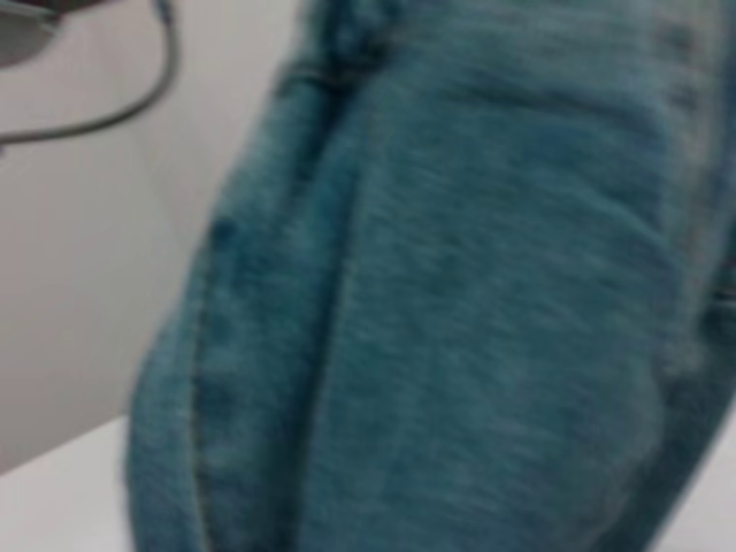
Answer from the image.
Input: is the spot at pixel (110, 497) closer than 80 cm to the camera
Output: Yes.
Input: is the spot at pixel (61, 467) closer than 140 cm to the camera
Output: Yes.
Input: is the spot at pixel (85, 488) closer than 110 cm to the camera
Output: Yes.
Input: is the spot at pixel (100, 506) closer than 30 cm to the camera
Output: No.
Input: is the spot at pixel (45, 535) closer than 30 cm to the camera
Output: No.
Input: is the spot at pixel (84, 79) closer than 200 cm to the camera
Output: Yes.
